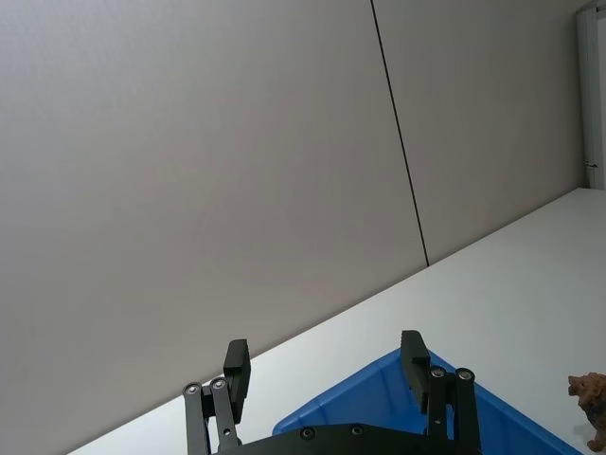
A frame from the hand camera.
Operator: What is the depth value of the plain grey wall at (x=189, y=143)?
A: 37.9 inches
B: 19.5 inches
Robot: B
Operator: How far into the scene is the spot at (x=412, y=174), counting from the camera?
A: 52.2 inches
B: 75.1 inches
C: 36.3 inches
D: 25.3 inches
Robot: D
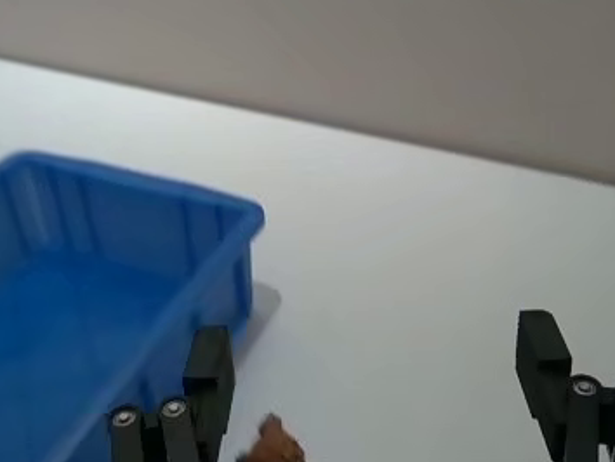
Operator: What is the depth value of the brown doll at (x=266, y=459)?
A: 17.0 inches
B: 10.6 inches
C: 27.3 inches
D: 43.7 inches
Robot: B
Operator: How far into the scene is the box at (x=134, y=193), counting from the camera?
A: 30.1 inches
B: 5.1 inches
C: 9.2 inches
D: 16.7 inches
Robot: D
